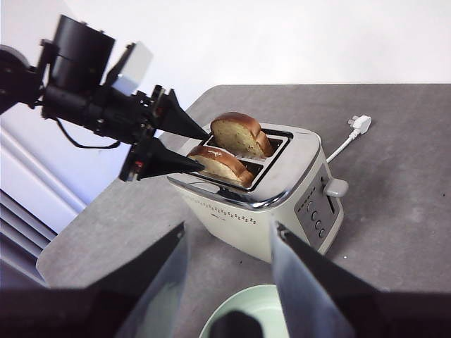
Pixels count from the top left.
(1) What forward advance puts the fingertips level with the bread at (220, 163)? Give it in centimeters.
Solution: 30 cm.
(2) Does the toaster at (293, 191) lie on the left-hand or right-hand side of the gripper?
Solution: Right.
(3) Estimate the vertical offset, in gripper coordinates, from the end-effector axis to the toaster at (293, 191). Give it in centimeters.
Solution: 10 cm down.
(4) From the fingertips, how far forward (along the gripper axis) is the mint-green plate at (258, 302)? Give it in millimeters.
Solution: 263 mm.
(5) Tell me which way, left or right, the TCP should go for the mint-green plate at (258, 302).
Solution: Right.
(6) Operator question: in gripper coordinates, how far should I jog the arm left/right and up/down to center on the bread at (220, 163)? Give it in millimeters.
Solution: 15 mm left and 78 mm down.
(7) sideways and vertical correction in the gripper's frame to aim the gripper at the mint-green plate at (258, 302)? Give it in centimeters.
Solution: 4 cm right and 28 cm down.
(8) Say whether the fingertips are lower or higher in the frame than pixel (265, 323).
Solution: Higher.
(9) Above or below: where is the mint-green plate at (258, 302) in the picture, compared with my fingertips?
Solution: Below.
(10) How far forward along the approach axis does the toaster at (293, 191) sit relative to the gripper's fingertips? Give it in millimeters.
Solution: 253 mm.
